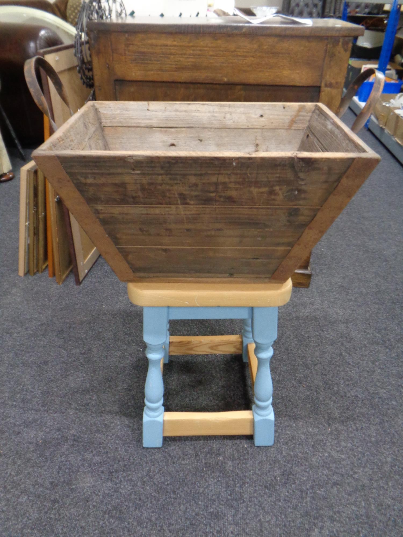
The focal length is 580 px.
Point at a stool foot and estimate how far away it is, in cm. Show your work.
Position in the image: (263, 374)
Opposite edges: (262, 445), (265, 307)
Size in pixels = √((265 - 262)² + (445 - 307)²) = 138 px
Physical size ≈ 26.6 cm
Depth = focal length · physical size / size in pixels = 580 · 26.6 / 138 = 111.8 cm
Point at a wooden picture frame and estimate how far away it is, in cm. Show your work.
Position in the image: (60, 117)
Opposite edges: (60, 46), (81, 281)
Size in pixels = √((81 - 60)² + (281 - 46)²) = 236 px
Physical size ≈ 66.0 cm
Depth = focal length · physical size / size in pixels = 580 · 66.0 / 236 = 162.2 cm
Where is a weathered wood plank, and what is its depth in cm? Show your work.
Position in the image: (205, 180)
Opposite edges: (65, 171), (338, 180)
Size in pixels = √((338 - 65)² + (180 - 171)²) = 273 px
Physical size ≈ 40.8 cm
Depth = focal length · physical size / size in pixels = 580 · 40.8 / 273 = 86.7 cm
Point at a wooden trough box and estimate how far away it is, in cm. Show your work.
Position in the image: (204, 184)
Opposite edges: (48, 179), (360, 184)
Size in pixels = √((360 - 48)² + (184 - 179)²) = 312 px
Physical size ≈ 50.1 cm
Depth = focal length · physical size / size in pixels = 580 · 50.1 / 312 = 93.1 cm
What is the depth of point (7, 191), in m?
2.236
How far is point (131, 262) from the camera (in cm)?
99.7
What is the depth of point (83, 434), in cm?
119.3
